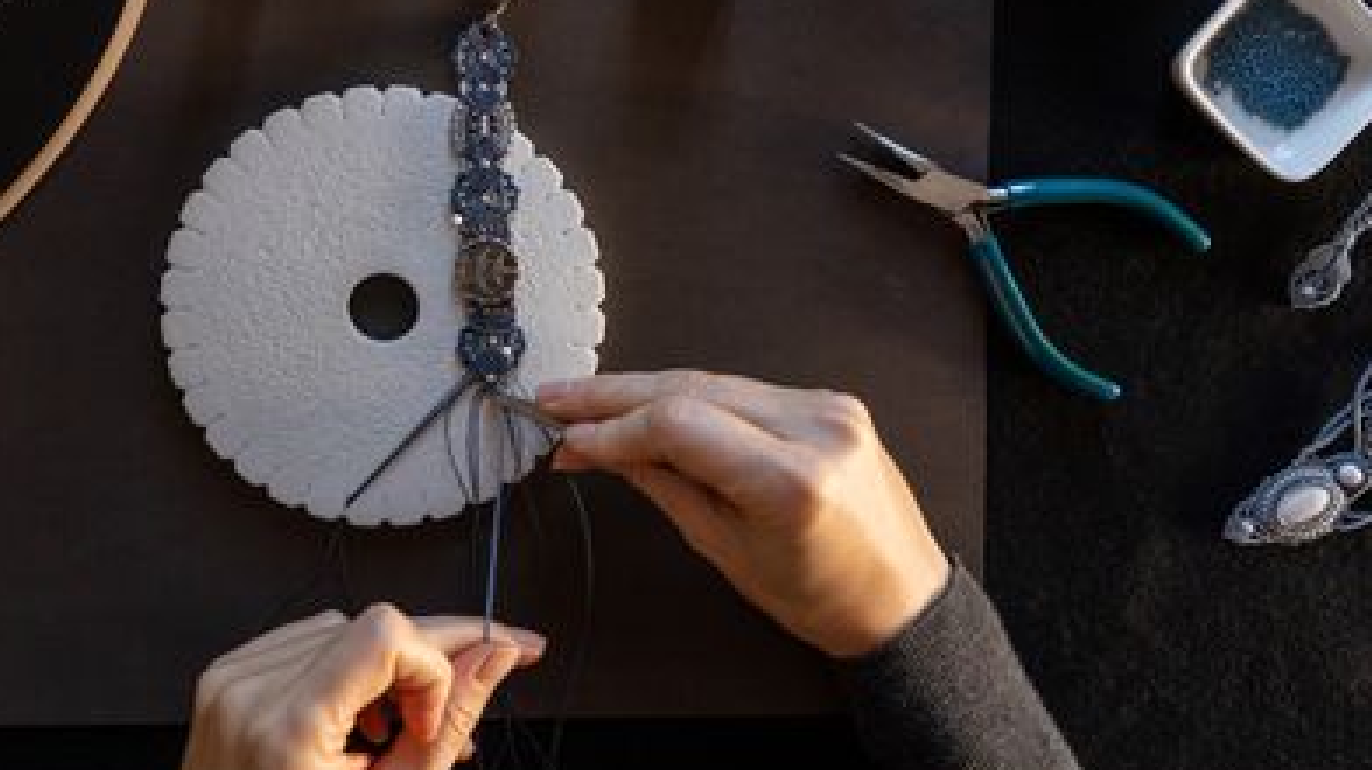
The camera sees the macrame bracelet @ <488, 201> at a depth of 85.1 cm.
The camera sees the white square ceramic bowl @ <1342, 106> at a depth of 85.8 cm.
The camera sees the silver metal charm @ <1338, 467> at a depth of 86.0 cm.
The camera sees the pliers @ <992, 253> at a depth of 85.4 cm.
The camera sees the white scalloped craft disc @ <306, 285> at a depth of 85.4 cm.
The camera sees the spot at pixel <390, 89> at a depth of 85.9 cm.
